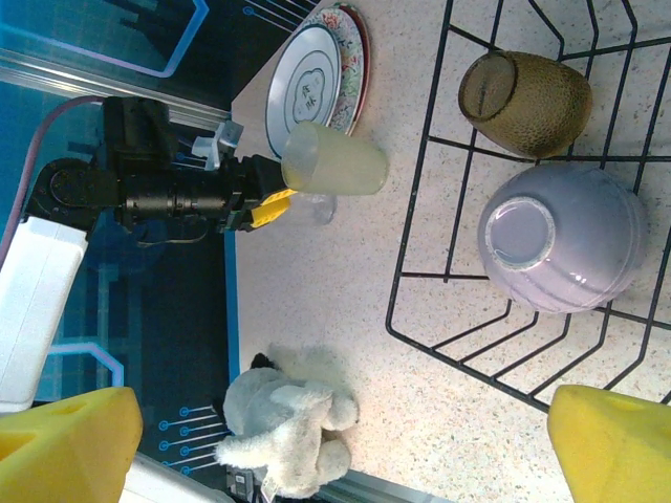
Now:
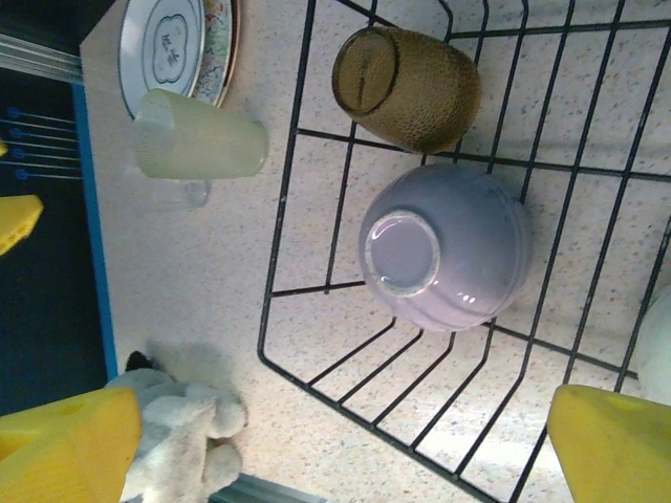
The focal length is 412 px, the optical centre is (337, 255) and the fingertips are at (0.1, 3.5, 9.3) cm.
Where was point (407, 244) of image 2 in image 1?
[524, 225]
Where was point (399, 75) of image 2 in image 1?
[518, 86]
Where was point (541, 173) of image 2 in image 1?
[655, 168]
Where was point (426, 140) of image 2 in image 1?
[540, 143]
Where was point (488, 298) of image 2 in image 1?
[602, 274]
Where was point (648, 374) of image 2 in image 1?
out of view
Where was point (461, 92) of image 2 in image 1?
[573, 100]
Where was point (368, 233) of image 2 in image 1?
[488, 219]
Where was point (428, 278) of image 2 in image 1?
[544, 252]
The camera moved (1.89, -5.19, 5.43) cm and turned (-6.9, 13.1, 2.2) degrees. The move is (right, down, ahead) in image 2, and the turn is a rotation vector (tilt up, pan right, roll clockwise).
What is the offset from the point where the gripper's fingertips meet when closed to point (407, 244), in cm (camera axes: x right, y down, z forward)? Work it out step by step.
In image 1: (524, 225)
Lens distortion: small
With the camera's turn undone = (524, 225) rotated by (6.9, -13.1, -2.2) degrees = (419, 173)
Disparity in y = 173 - 244 = -71 px
Pixels from centre = 173 - 255 = -82 px
Depth = (focal length * move down - pixels from centre * move ahead) / disparity = (412 * (-5.19) - (-82) * 5.43) / (-71) = (-2138.28 - (-445.26)) / (-71) = -1693.02 / (-71) = 23.8 cm
Right of the camera = (x - centre x) * depth / focal length = (407 - 337) * 23.8 / 412 = 4.0 cm
Down from the camera = (y - centre y) * depth / focal length = (244 - 255) * 23.8 / 412 = -0.6 cm
Offset = (right, down, depth) - fingertips = (4.0, -0.6, 23.8) - (0.1, 3.5, 9.3) = (3.9, -4.1, 14.5) cm
Is that point where the fingertips would close? no
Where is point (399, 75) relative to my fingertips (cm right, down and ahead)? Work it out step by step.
In image 1: (518, 86)
Lens distortion: small
With the camera's turn undone = (518, 86) rotated by (6.9, -13.1, -2.2) degrees = (414, 34)
Disparity in y = 34 - 75 = -41 px
Pixels from centre = 34 - 255 = -221 px
Depth = (focal length * move down - pixels from centre * move ahead) / disparity = (412 * (-5.19) - (-221) * 5.43) / (-41) = (-2138.28 - (-1200.03)) / (-41) = -938.25 / (-41) = 22.9 cm
Right of the camera = (x - centre x) * depth / focal length = (399 - 337) * 22.9 / 412 = 3.4 cm
Down from the camera = (y - centre y) * depth / focal length = (75 - 255) * 22.9 / 412 = -10.0 cm
Offset = (right, down, depth) - fingertips = (3.4, -10.0, 22.9) - (0.1, 3.5, 9.3) = (3.3, -13.5, 13.6) cm
Is that point where the fingertips would close? no
